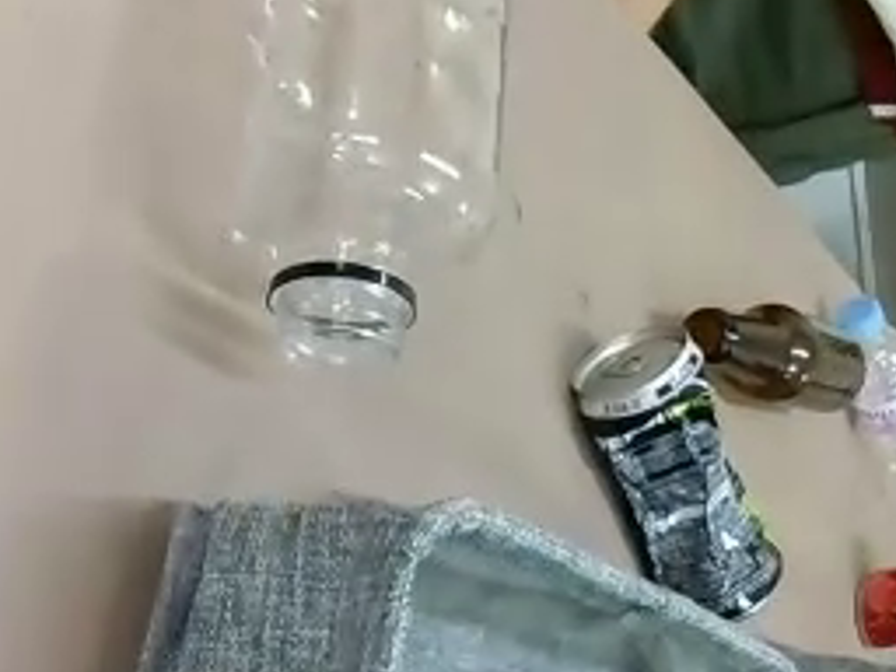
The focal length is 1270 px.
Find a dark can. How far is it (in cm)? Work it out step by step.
Location: (638, 393)
Edges: (626, 499), (726, 459)
Size in the image = √((726 − 626)² + (499 − 459)²) = 108 px
Real size ≈ 4.7 cm
Depth = focal length × real size ÷ size in the image = 1270 × 4.7 ÷ 108 = 55.3 cm
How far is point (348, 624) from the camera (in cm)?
27.8
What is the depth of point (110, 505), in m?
0.320
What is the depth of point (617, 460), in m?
0.528
